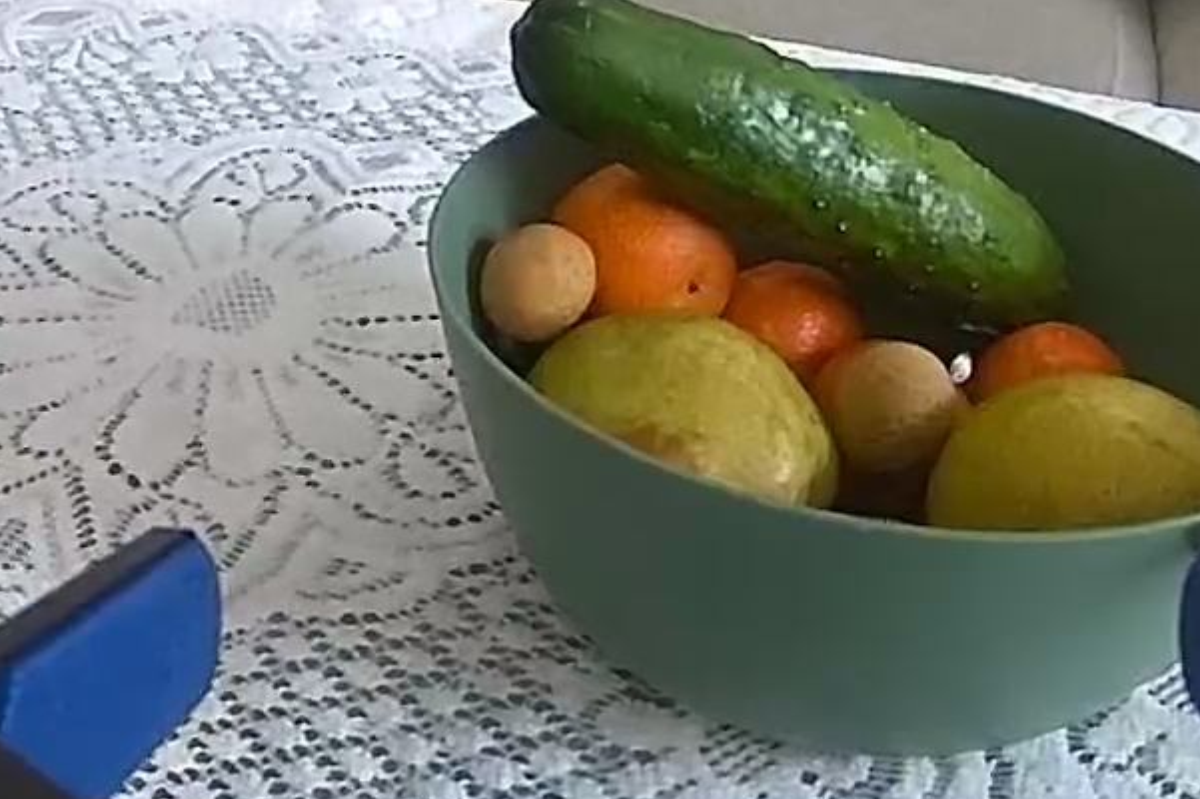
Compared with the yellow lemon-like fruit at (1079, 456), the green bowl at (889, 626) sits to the left in the photo.
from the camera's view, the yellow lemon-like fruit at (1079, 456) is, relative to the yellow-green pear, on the right.
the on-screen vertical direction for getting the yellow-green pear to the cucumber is up
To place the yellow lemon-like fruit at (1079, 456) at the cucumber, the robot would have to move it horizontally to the left in the image.
